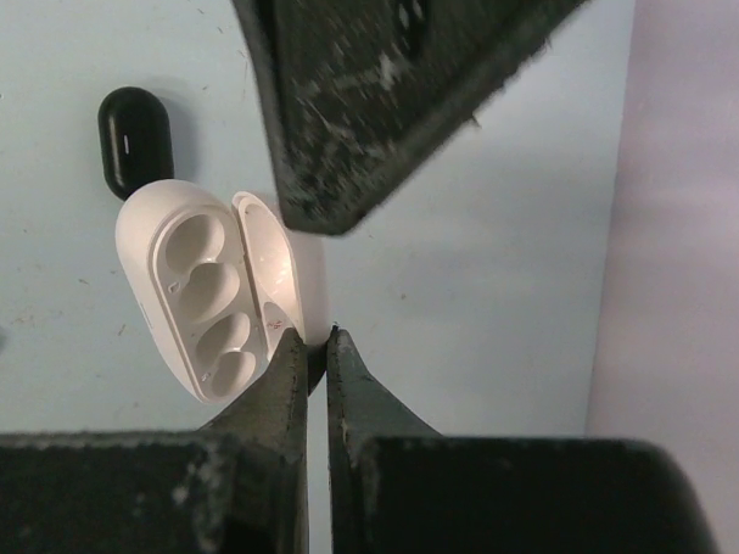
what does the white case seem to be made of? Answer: smooth hard plastic
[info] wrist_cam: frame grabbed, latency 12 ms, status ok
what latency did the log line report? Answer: 12 ms
Let me check the distance from the white case @ (190, 281) to the surface at (257, 340). (in cm) Format: JSON Answer: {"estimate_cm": 2.9}
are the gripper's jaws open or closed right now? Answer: the jaws look closed, with their tips pinched together at the edge of the white case.
What's the z-distance of the white case @ (190, 281) from the camera, in cm? Format: JSON Answer: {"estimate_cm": 11.9}
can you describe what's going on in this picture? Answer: a dark gripper is reaching in over a pale, slightly dirty surface, with its tips at an open white case that looks like one for earbuds, with empty hollows inside. a small glossy black rounded object sits next to the case. there's a pinkish area off to the right.
